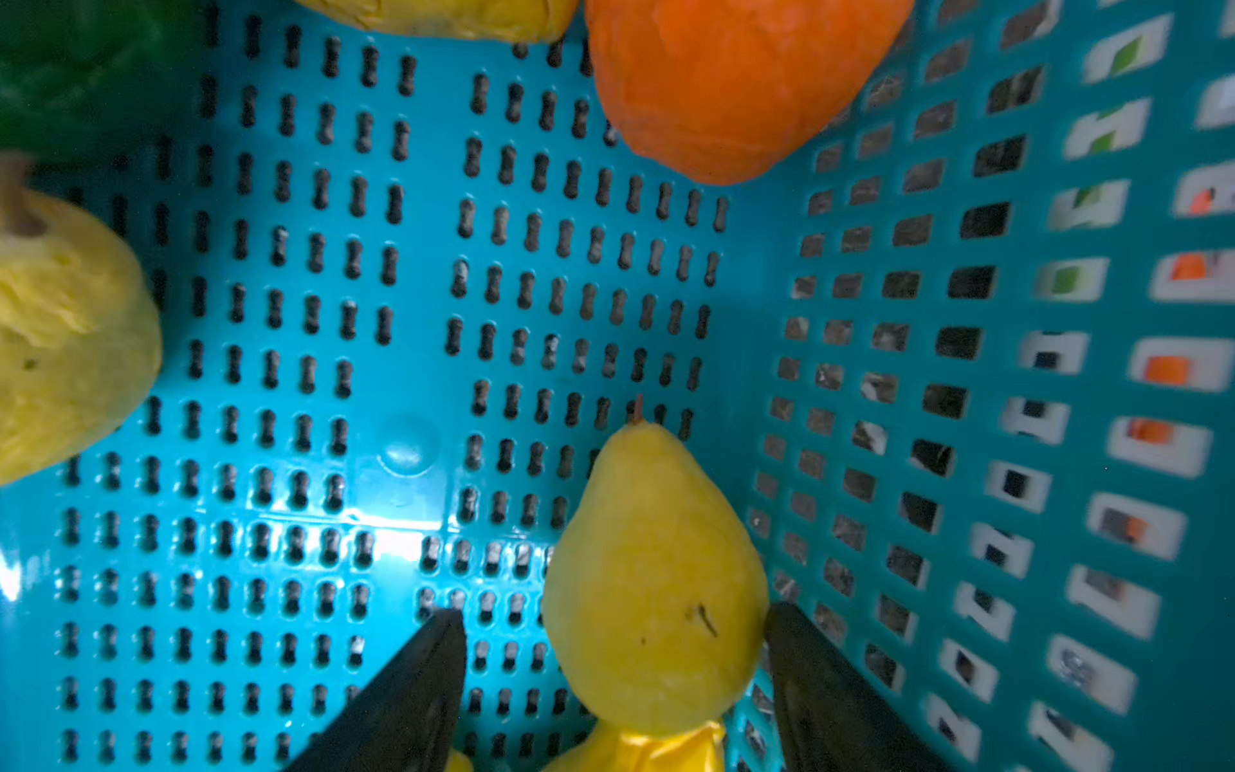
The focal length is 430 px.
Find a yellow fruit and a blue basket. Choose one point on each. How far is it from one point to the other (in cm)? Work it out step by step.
Yellow fruit: at (653, 609), depth ≈ 8.7 cm
Blue basket: at (920, 330), depth ≈ 8.8 cm
Gap across the image ≈ 7.6 cm
Depth gap = 8.8 − 8.7 = 0.1 cm
Total distance = √(gap across the image² + depth gap²) = √(7.6² + 0.1²) = 7.6 cm
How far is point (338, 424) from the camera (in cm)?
12.0
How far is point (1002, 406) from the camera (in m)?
0.074
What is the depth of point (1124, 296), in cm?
6.2
